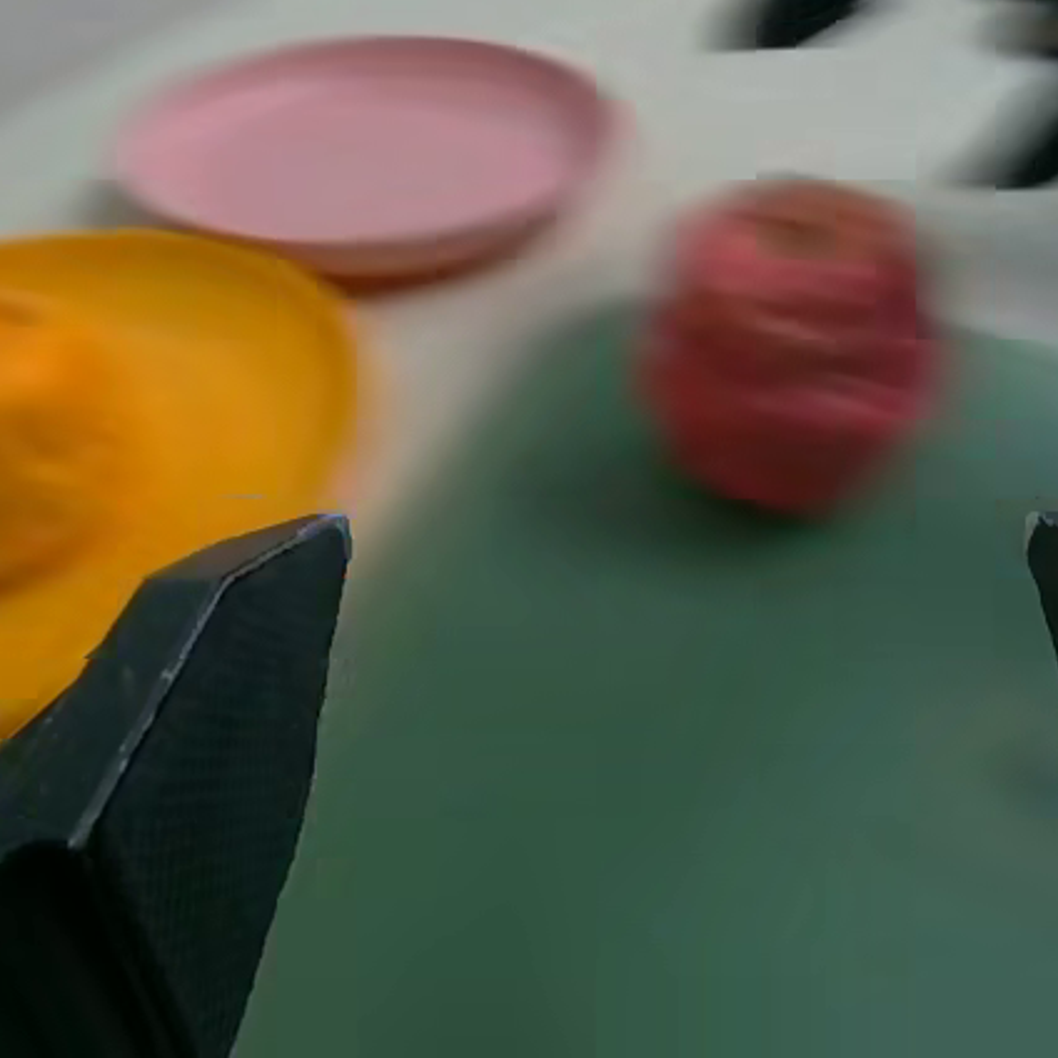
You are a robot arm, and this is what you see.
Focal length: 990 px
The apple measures 64 millimetres across.
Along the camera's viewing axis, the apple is 205 millimetres out.
